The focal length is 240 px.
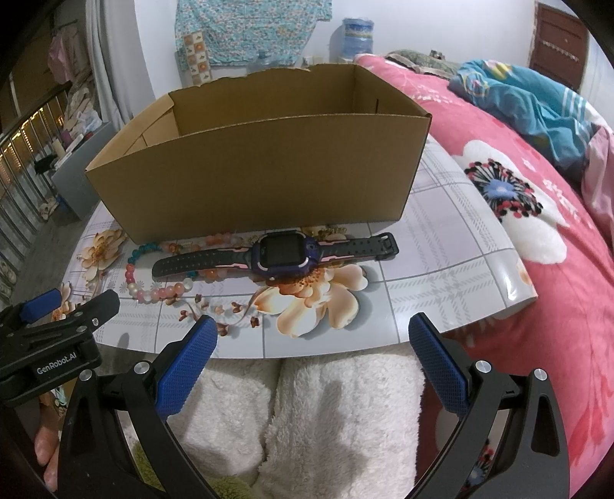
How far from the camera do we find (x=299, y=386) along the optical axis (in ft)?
0.579

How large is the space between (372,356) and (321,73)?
0.361 metres

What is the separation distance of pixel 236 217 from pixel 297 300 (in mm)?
94

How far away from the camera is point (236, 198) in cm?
18.9

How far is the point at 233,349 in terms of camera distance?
0.534ft

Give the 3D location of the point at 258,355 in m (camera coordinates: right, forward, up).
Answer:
(-0.042, 0.161, -0.076)

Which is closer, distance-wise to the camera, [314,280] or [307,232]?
[314,280]

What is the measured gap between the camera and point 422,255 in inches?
8.04

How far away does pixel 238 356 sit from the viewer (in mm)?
159

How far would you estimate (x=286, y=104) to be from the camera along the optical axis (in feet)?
1.015

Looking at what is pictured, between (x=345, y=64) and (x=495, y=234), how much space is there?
0.995 feet

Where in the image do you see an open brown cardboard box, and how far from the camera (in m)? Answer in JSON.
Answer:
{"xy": [261, 169], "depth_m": 0.166}

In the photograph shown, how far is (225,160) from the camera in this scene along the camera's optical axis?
154 millimetres

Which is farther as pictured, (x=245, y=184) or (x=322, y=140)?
(x=245, y=184)

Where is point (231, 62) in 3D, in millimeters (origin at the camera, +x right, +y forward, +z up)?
(-723, 1463, 1650)

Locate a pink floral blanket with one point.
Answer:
(538, 199)

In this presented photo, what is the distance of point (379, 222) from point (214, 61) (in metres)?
2.235

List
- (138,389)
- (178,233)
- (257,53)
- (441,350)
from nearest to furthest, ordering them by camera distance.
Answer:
1. (138,389)
2. (441,350)
3. (178,233)
4. (257,53)

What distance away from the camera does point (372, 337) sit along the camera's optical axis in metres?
0.167
